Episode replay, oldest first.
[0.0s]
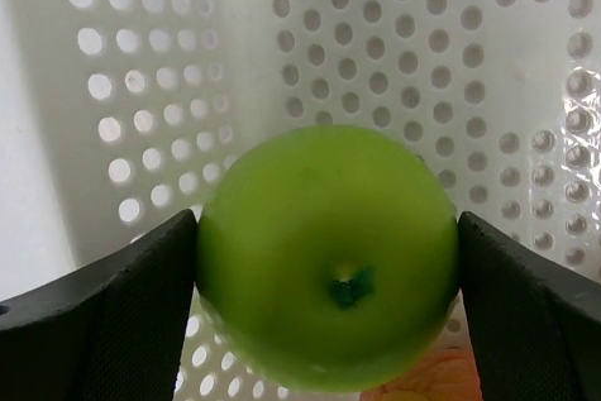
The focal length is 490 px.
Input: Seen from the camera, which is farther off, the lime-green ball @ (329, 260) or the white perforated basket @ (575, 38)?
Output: the white perforated basket
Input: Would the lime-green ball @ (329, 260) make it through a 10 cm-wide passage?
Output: yes
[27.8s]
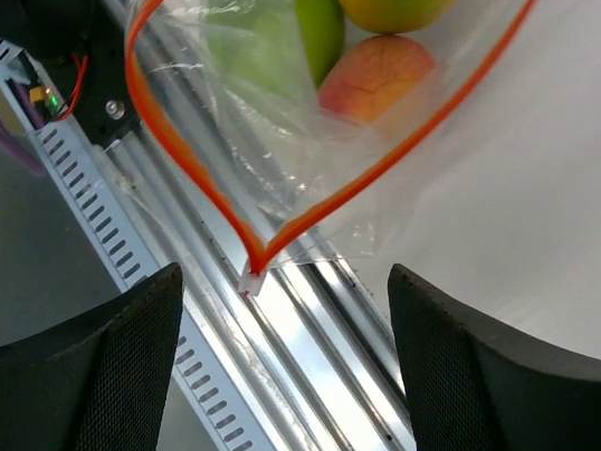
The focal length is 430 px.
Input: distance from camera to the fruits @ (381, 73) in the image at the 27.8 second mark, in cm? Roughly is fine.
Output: 24 cm
